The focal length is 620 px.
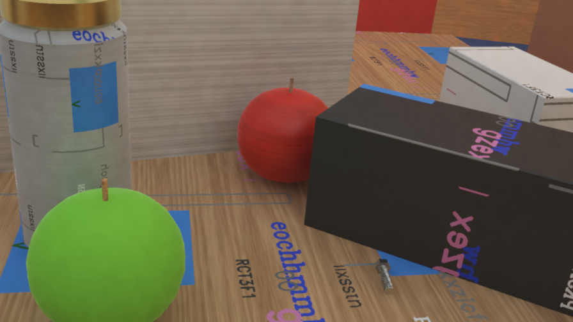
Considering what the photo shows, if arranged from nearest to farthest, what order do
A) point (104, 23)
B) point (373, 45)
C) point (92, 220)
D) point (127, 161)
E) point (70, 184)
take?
point (92, 220), point (104, 23), point (70, 184), point (127, 161), point (373, 45)

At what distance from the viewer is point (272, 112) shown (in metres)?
0.409

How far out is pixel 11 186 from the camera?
0.406m

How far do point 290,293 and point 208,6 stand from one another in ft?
0.691

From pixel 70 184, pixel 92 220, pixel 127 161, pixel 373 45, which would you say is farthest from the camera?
pixel 373 45

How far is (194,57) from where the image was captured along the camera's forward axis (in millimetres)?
438

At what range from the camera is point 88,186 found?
1.037ft

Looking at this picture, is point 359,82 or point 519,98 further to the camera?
point 359,82

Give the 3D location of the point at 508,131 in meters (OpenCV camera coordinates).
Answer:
(0.130, -0.018, 0.362)

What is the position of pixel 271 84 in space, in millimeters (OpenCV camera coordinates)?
(-11, -58, 471)

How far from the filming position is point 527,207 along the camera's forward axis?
0.320 meters

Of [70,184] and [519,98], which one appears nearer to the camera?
[70,184]

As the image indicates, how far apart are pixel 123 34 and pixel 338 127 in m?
0.129

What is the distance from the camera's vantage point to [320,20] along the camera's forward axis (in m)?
0.463

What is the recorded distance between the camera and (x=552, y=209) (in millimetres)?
314

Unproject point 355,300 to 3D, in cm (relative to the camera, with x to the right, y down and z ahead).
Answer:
(3.7, 7.5, 32.8)

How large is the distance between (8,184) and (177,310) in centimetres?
17.4

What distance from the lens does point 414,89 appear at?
66.1cm

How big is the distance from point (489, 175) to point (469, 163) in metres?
0.012

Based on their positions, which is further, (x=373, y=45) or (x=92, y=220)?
(x=373, y=45)

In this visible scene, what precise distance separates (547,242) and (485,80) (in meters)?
0.210

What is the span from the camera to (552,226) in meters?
0.318

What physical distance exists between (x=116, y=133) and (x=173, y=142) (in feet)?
0.471
